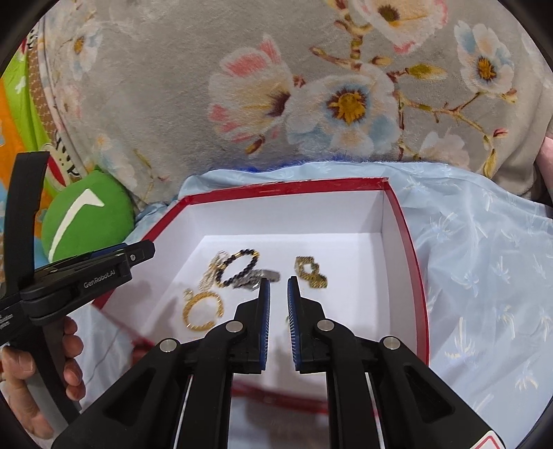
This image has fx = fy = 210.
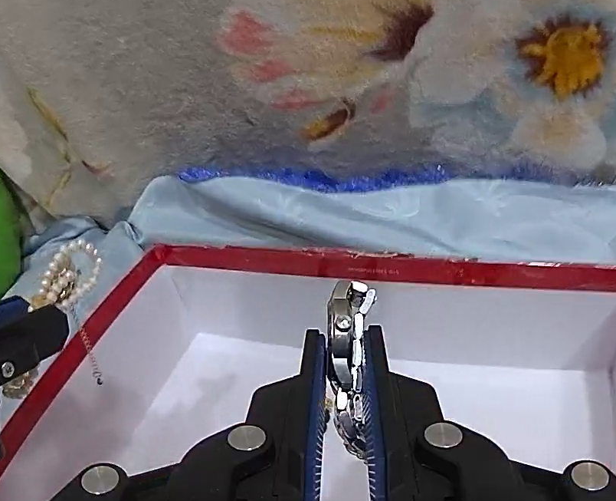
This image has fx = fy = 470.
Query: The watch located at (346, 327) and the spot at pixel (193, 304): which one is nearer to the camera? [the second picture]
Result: watch located at (346, 327)
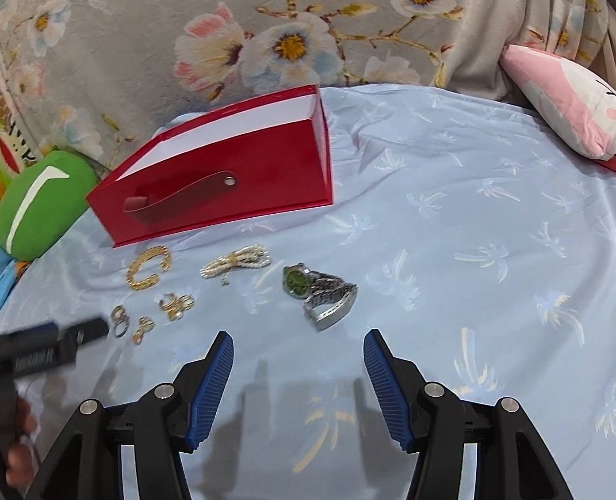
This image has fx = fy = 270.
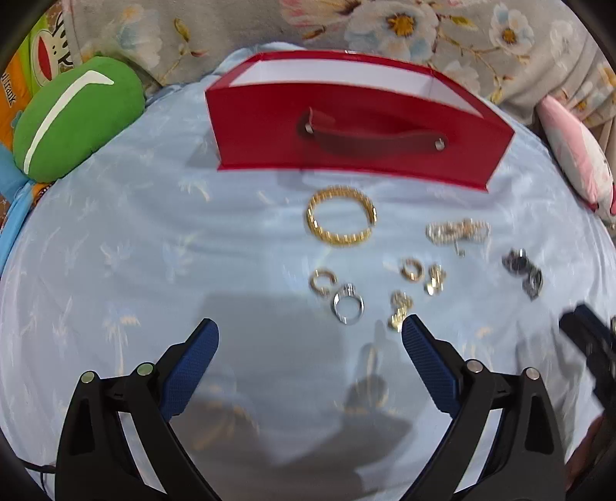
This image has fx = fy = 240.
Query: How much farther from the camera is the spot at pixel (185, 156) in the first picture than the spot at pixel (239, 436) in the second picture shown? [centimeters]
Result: 35.8
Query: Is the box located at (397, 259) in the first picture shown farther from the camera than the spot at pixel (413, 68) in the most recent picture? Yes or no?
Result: no
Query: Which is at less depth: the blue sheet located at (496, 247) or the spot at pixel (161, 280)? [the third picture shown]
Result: blue sheet located at (496, 247)
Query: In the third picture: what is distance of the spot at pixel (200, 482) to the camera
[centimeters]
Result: 10.3
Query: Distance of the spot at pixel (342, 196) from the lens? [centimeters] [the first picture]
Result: 27.3
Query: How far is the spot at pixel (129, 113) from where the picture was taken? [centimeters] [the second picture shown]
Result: 41.5
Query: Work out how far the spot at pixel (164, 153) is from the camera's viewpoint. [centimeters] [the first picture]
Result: 42.7
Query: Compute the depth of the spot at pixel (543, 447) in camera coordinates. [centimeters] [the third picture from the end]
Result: 23.8
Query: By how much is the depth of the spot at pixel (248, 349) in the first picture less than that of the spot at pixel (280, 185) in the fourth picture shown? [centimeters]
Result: 14.9
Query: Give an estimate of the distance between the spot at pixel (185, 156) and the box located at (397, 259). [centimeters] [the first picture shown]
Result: 46.0
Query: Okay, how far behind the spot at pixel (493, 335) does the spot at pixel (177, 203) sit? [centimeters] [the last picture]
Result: 7.1
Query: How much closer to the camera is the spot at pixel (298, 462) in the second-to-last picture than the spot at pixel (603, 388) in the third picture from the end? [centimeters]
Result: 14.4
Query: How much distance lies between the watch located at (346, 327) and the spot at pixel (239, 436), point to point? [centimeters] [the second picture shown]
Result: 4.7
